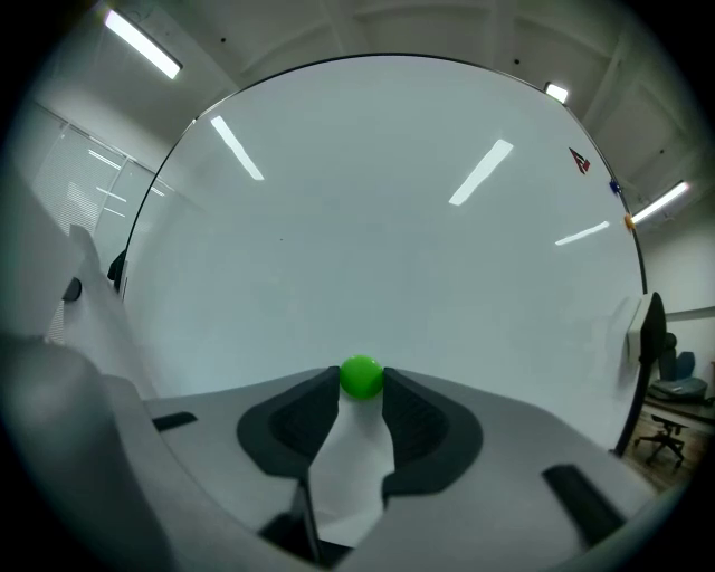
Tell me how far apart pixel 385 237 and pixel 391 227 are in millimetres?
11

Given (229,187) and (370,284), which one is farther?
(229,187)

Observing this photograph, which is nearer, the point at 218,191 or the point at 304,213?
the point at 304,213

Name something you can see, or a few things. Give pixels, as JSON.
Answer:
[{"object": "magnet", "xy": [361, 375]}]

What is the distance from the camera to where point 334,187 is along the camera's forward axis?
154mm

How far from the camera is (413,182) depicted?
0.150 m

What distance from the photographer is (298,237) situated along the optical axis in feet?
0.481

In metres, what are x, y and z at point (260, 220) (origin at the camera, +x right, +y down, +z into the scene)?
(-0.103, -0.068, 0.155)

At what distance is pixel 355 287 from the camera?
0.442 ft

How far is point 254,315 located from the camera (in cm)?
13.7

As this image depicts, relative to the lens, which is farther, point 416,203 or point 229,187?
point 229,187

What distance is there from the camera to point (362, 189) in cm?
15.1

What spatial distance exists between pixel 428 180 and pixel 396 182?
0.035 m

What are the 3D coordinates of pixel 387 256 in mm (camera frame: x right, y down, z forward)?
(23, -24, 137)

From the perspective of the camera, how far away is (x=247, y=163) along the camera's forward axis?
0.178 m

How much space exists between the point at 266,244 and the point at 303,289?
62mm

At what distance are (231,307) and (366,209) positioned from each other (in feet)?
0.523

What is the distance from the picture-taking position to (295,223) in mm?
150
